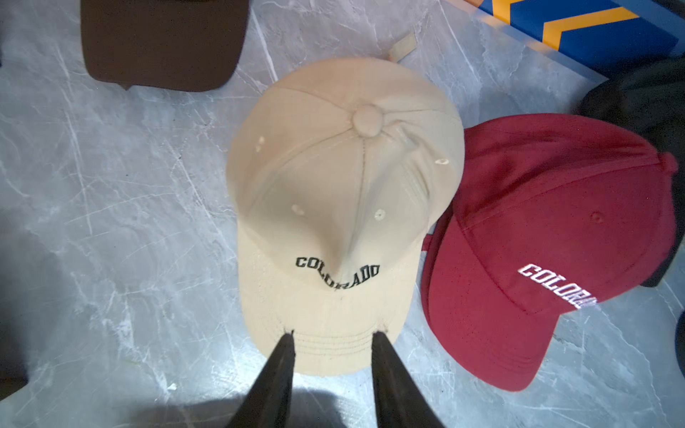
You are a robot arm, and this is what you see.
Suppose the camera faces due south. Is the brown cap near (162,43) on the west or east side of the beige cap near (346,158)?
east
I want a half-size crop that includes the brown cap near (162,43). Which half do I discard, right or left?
right
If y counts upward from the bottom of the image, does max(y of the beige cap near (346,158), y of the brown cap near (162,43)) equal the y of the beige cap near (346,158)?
no
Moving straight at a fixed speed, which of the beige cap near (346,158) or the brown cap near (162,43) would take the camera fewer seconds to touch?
the beige cap
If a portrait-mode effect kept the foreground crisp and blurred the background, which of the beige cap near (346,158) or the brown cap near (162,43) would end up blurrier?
the brown cap
